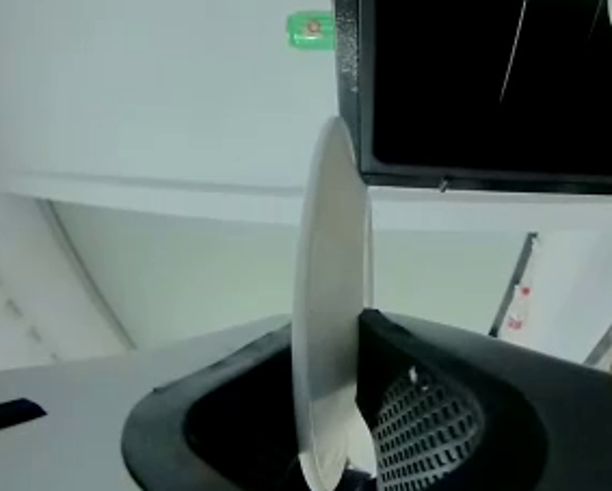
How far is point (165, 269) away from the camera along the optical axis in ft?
4.638

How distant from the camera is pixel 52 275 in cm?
157.6

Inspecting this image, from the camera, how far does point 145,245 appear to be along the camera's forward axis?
1342mm

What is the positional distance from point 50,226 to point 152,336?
824 mm

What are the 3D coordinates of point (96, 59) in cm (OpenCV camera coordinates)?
(-56.1, -44.3, 68.6)

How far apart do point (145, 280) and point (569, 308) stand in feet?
5.623

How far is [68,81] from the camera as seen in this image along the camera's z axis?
2.451 feet

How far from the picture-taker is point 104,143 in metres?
0.860

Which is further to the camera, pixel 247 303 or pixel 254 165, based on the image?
pixel 247 303

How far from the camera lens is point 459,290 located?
1138 mm

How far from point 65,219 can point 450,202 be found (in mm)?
1646

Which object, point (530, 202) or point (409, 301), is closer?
point (530, 202)

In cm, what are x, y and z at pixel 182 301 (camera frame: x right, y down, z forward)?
(-57.5, 27.6, 154.9)

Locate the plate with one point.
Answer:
[331,275]

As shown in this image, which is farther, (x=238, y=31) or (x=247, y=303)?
(x=247, y=303)

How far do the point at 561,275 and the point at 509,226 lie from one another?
407 mm

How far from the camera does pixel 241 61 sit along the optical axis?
2.027 ft

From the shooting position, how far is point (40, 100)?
32.14 inches
